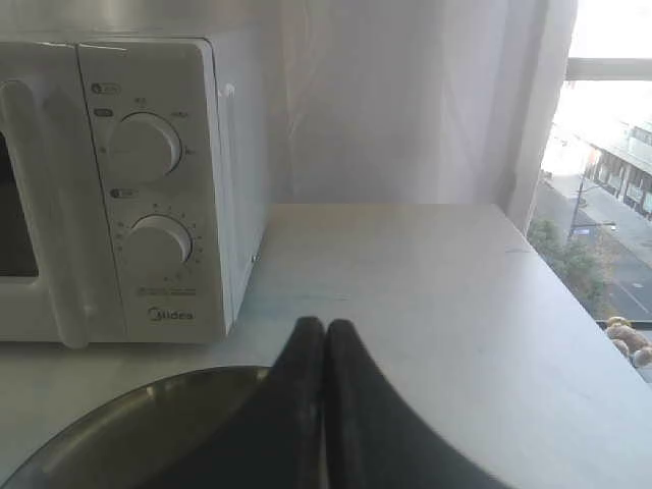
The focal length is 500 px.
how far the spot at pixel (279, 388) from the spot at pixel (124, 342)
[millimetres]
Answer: About 398 mm.
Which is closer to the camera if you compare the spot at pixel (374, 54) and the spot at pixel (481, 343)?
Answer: The spot at pixel (481, 343).
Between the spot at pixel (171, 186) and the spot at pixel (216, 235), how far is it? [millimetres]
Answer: About 50 mm.
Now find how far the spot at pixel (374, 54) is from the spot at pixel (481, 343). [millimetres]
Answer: About 458 mm.
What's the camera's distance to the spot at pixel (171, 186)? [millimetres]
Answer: About 369 mm.
